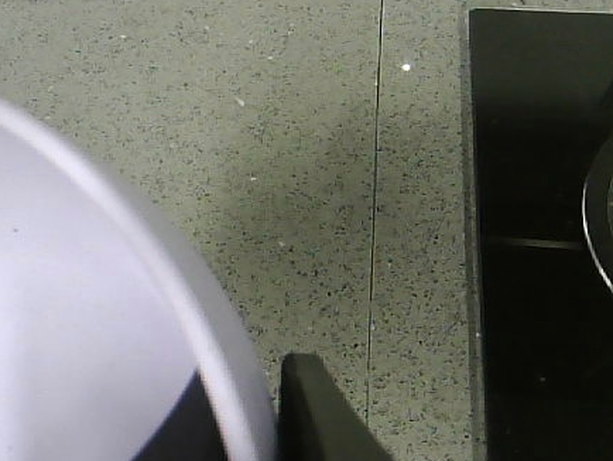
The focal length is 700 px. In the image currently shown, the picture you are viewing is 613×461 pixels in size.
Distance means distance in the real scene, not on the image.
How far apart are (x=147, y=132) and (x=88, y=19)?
115 millimetres

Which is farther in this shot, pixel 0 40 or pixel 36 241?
pixel 0 40

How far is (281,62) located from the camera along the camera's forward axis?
0.488 metres

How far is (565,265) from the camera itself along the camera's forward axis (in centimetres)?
41.0

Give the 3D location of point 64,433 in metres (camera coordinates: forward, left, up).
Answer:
(0.144, 0.050, -0.042)

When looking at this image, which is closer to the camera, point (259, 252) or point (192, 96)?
point (259, 252)

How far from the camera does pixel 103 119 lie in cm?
46.5

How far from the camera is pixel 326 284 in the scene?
16.09 inches

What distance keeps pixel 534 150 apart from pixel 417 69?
0.314 feet

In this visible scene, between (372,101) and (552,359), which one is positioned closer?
(552,359)

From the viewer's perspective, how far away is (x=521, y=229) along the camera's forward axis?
421 millimetres

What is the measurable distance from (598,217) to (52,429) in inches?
13.95

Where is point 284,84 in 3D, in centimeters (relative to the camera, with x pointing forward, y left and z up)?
(47.9, 1.5, 10.0)

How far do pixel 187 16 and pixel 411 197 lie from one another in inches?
8.50

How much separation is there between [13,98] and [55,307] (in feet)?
1.237

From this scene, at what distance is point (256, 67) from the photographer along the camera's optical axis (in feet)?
1.595

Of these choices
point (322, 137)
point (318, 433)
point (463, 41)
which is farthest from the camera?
point (463, 41)

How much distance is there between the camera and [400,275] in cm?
41.1

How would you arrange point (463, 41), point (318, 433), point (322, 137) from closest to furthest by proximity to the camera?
point (318, 433) → point (322, 137) → point (463, 41)

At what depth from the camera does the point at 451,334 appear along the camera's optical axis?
39.4 centimetres

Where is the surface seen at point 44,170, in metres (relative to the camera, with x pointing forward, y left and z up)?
(0.130, 0.049, 0.011)

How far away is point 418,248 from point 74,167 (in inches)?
13.25

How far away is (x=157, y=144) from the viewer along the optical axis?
1.496 ft
